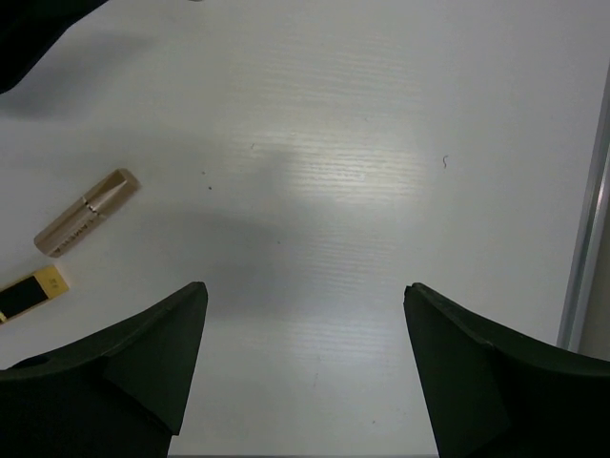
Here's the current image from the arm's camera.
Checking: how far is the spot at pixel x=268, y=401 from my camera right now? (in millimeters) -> 315mm
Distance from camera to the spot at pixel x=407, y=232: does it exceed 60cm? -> no
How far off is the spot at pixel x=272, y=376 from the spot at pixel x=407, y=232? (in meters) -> 0.163m
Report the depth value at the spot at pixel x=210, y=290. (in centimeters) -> 29.4cm
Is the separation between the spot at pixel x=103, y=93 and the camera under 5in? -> no
